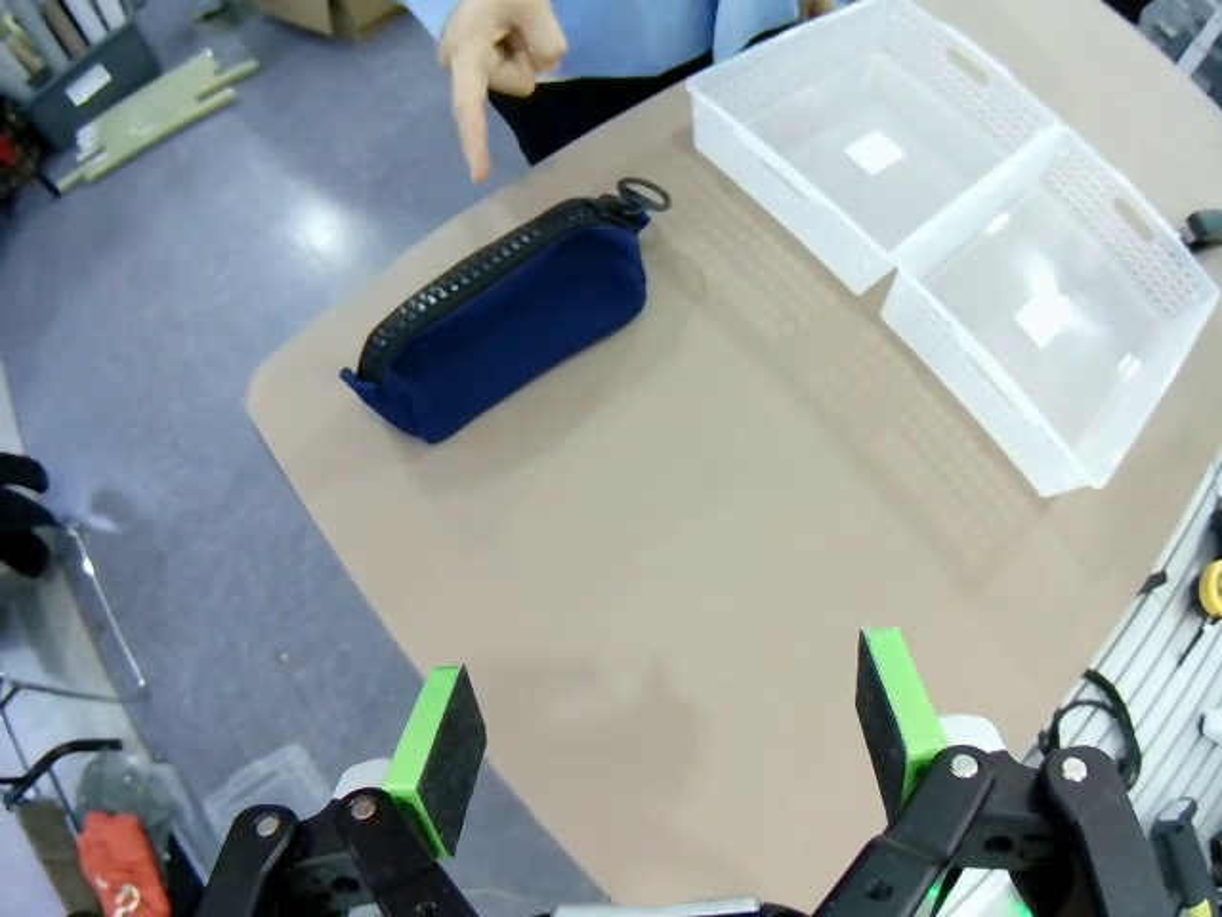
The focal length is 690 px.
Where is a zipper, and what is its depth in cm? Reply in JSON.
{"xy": [503, 256], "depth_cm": 40.8}
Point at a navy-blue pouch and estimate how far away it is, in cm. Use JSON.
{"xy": [541, 295], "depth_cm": 44.4}
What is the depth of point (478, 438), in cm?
47.9
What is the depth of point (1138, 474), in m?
0.47
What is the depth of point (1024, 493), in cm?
46.6
